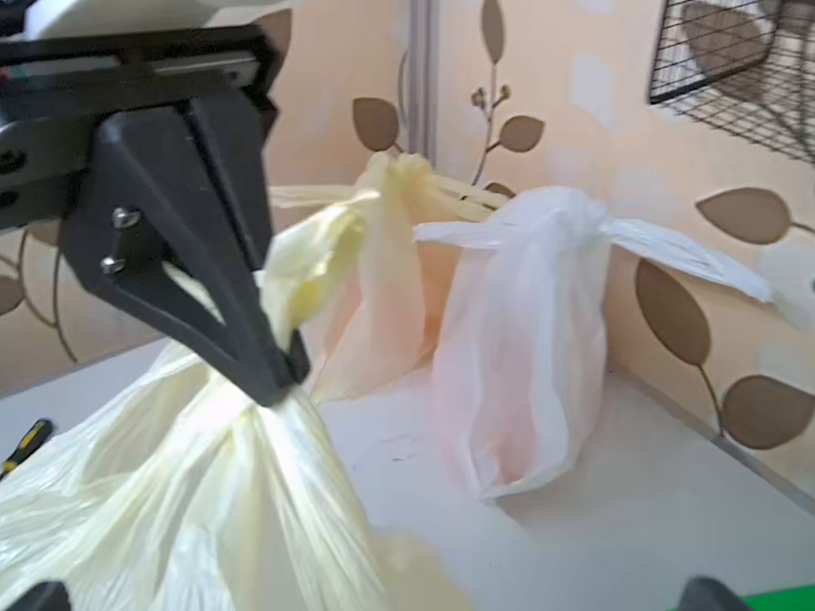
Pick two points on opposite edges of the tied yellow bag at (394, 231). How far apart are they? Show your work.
True span ≈ 22.4 cm
Endpoints: (378, 152), (421, 360)
Span in the image = sqrt((421 - 378)^2 + (360 - 152)^2) = 212 px
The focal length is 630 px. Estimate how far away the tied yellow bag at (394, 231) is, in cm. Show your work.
Distance = focal length * true span / span in the image = 630 * 22.4 / 212 = 66.6 cm
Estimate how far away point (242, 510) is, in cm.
17.1
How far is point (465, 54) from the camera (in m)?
0.837
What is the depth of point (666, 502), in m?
0.571
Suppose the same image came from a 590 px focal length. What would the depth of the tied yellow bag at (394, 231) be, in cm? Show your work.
Distance = focal length * true span / span in the image = 590 * 22.4 / 212 = 62.3 cm
